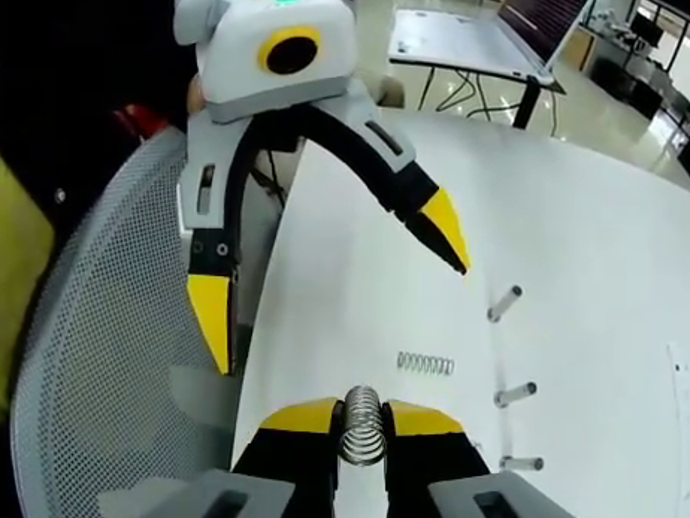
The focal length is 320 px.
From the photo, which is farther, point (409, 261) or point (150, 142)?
point (409, 261)

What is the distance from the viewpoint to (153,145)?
0.231m

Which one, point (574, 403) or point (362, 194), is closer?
point (574, 403)

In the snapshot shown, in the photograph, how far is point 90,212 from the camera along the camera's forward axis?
184 mm

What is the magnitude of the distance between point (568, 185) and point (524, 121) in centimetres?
26.2

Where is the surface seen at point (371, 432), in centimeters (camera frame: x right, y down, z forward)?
(0.9, 6.2, 10.1)

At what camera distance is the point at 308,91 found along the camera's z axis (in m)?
0.146

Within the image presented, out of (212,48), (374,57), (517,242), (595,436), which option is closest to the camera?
(212,48)

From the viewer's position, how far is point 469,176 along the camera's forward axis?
17.05 inches

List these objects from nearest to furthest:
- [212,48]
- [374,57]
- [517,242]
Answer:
[212,48], [517,242], [374,57]

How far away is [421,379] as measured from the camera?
275mm

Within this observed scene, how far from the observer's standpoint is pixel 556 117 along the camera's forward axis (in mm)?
2070

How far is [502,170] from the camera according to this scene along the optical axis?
0.444m

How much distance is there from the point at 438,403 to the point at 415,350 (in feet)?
0.189

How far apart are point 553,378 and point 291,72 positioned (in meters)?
0.353

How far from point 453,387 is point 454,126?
445 millimetres

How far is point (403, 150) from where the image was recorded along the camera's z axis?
171 mm

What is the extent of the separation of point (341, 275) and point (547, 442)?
0.285 metres

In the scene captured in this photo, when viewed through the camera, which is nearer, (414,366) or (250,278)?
(414,366)

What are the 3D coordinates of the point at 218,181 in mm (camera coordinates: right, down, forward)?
(-62, -38, 143)

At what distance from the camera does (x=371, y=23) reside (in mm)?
2776

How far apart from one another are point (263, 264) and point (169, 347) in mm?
148

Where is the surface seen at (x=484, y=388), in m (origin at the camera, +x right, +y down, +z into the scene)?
(0.134, 0.126, 0.267)
